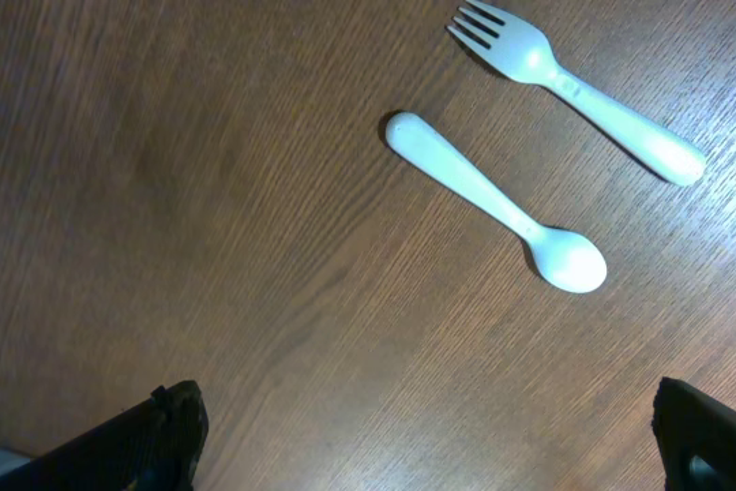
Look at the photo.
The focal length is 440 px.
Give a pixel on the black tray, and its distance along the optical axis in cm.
No black tray in this image
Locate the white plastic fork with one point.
(573,82)
